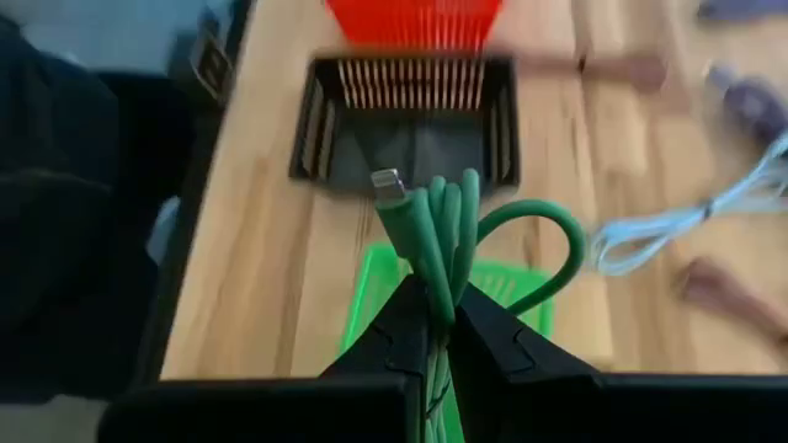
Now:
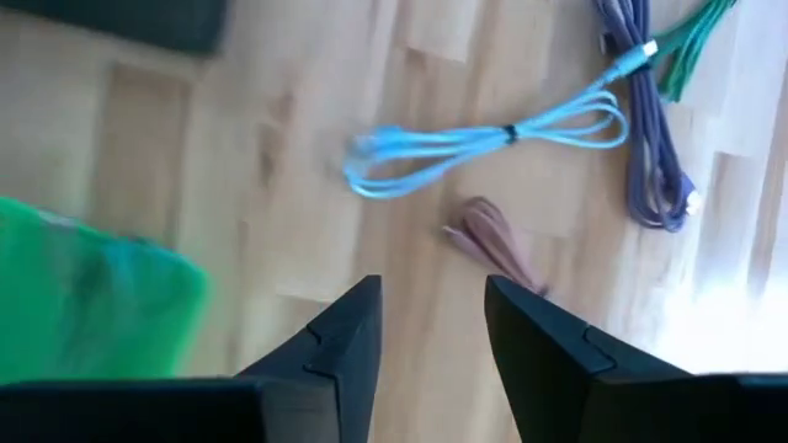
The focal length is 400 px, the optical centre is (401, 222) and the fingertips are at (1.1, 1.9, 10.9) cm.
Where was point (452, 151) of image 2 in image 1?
[664, 231]
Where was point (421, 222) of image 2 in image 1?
[655, 287]
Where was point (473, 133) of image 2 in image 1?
[676, 216]
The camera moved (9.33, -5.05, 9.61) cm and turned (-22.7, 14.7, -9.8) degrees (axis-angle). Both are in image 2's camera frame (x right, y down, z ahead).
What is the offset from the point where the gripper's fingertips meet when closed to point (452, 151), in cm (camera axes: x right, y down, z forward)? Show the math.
Same point in image 1: (664, 231)
Lens distortion: small
Corrected for the turn = (664, 231) rotated by (22.7, -14.7, 9.8) degrees = (552, 109)
Shift in x = 552 − 452 = 100 px
Pixels from centre = 552 − 401 = 151 px
Depth = (focal length × move right − pixels from centre × move ahead) / shift = (400 × 9.33 − 151 × 9.61) / 100 = (3732 − 1451.11) / 100 = 2280.89 / 100 = 22.8 cm
Right of the camera = (x − centre x) × depth / focal length = (452 − 401) × 22.8 / 400 = 2.9 cm
Down from the camera = (y − centre y) × depth / focal length = (151 − 222) × 22.8 / 400 = -4.0 cm
From the fingertips = (right, down, depth) − fingertips = (2.9, -4.0, 22.8) − (1.1, 1.9, 10.9) = (1.8, -5.9, 11.9) cm
Between the fingers? no
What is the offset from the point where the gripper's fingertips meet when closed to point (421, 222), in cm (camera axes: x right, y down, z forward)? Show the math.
Same point in image 1: (655, 287)
Lens distortion: small
Corrected for the turn = (655, 287) rotated by (22.7, -14.7, 9.8) degrees = (528, 158)
Shift in x = 528 − 421 = 107 px
Pixels from centre = 528 − 401 = 127 px
Depth = (focal length × move right − pixels from centre × move ahead) / shift = (400 × 9.33 − 127 × 9.61) / 107 = (3732 − 1220.47) / 107 = 2511.53 / 107 = 23.5 cm
Right of the camera = (x − centre x) × depth / focal length = (421 − 401) × 23.5 / 400 = 1.2 cm
Down from the camera = (y − centre y) × depth / focal length = (222 − 222) × 23.5 / 400 = 0.0 cm
From the fingertips = (right, down, depth) − fingertips = (1.2, 0.0, 23.5) − (1.1, 1.9, 10.9) = (0.1, -1.9, 12.6) cm
Between the fingers? no
